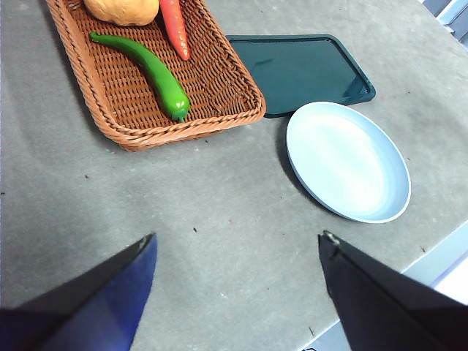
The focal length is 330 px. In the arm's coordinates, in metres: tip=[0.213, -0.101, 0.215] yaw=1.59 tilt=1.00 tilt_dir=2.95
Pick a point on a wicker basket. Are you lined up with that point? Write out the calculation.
Wicker basket: at (116, 128)
Spot straight below the gripper: (166, 334)
Offset right in the picture: about -0.075 m
Offset up in the picture: about 0.157 m
Picture right, in the arm's axes = (cos(yaw), sin(yaw)) = (cos(1.59), sin(1.59)) = (-0.019, 1.000)
Picture up, in the arm's axes = (-sin(yaw), cos(yaw)) = (-1.000, -0.019)
Move = offset right * picture right + offset up * picture up = -0.075 * (-0.019, 1.000) + 0.157 * (-1.000, -0.019) = (-0.156, -0.078) m
Goal = tip + move = (0.213, -0.101) + (-0.156, -0.078) = (0.057, -0.179) m
Distance to move = sqrt((-0.156)^2 + (-0.078)^2) = 0.174 m
Lined up (within 0.02 m)? 0.174 >= 0.02, so no
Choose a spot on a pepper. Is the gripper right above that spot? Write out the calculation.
Pepper: at (150, 69)
Spot straight below the gripper: (166, 334)
Offset right in the picture: about -0.060 m
Offset up in the picture: about 0.276 m
Picture right, in the arm's axes = (cos(yaw), sin(yaw)) = (cos(1.59), sin(1.59)) = (-0.019, 1.000)
Picture up, in the arm's axes = (-sin(yaw), cos(yaw)) = (-1.000, -0.019)
Move = offset right * picture right + offset up * picture up = -0.060 * (-0.019, 1.000) + 0.276 * (-1.000, -0.019) = (-0.275, -0.065) m
Goal = tip + move = (0.213, -0.101) + (-0.275, -0.065) = (-0.062, -0.166) m
Distance to move = sqrt((-0.275)^2 + (-0.065)^2) = 0.283 m
Lined up (within 0.02 m)? 0.283 >= 0.02, so no
